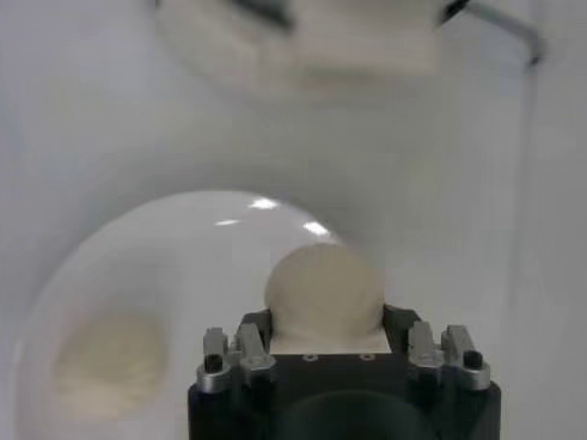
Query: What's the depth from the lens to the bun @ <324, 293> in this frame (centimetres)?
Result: Approx. 22 cm
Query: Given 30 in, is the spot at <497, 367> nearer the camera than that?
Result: Yes
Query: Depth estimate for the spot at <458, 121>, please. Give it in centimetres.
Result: Approx. 44 cm
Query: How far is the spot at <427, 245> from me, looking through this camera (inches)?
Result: Approx. 17 in
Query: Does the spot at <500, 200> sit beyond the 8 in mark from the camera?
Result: Yes
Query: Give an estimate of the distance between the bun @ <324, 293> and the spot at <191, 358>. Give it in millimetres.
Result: Approx. 193 mm
